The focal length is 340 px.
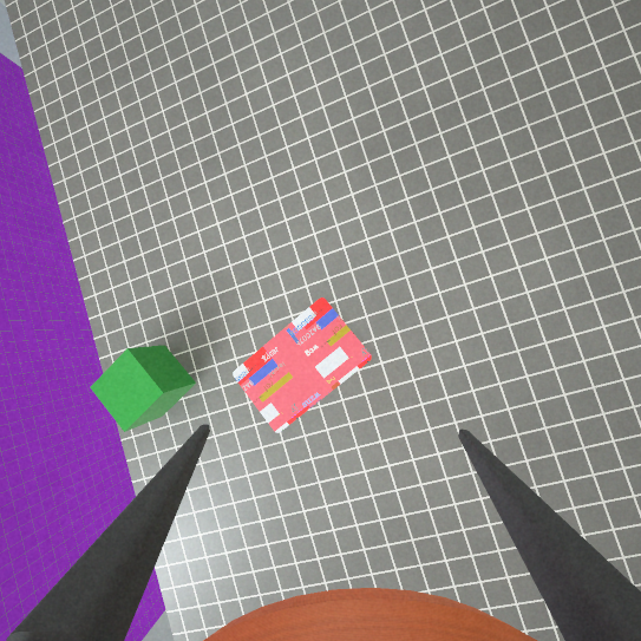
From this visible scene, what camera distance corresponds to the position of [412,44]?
0.22 metres

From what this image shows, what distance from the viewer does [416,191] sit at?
22.2cm

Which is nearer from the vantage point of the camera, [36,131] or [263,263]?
[263,263]

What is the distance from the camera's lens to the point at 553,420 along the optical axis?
0.673 ft

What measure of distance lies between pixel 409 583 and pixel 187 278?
257 millimetres

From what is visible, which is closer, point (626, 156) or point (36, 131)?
point (626, 156)

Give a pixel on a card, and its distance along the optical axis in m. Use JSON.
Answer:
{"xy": [301, 365], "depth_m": 0.234}

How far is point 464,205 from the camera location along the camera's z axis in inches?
8.52

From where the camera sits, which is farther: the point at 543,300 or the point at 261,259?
the point at 261,259

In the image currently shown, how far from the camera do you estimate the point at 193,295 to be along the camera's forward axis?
0.822 feet

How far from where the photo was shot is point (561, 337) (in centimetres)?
20.5

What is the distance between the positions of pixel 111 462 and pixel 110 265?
556mm

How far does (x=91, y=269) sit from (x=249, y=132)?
16.2 cm

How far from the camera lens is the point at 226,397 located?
0.24m

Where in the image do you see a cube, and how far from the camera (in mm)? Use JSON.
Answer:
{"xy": [142, 385], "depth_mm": 215}

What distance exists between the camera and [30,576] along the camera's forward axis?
475 millimetres

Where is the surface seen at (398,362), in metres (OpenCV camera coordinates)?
(0.051, 0.028, 0.222)

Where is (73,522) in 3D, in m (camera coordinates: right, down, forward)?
(-0.403, 0.330, 0.553)

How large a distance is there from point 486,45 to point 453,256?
135mm
